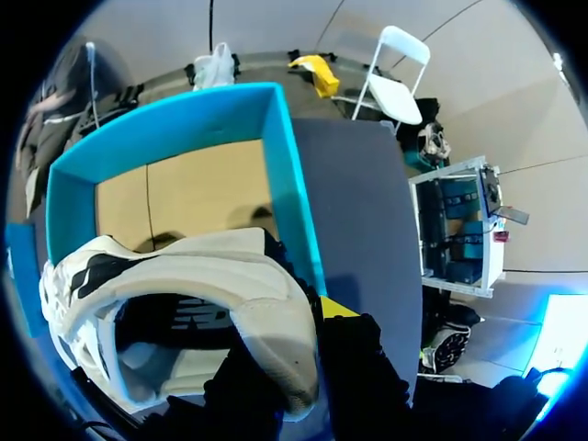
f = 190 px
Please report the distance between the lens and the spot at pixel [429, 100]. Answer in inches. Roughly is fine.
42 inches

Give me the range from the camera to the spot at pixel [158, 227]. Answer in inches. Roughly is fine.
10 inches

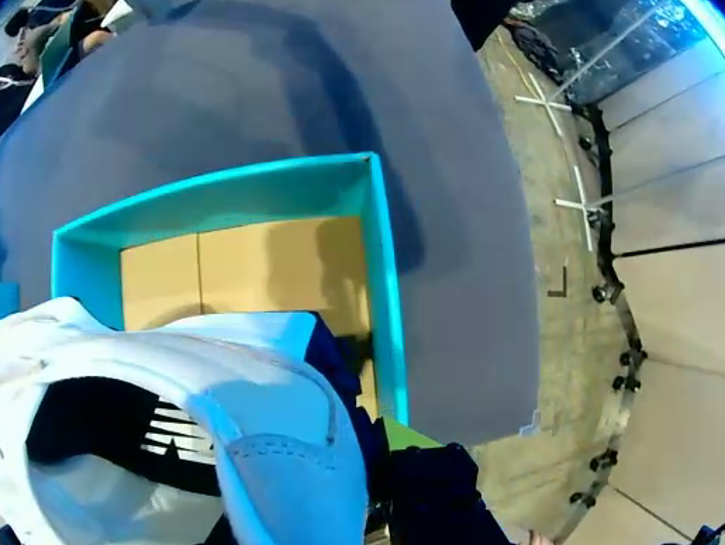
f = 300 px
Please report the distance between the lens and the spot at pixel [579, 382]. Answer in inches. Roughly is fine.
46 inches

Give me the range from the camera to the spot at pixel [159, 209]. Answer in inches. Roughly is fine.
10 inches

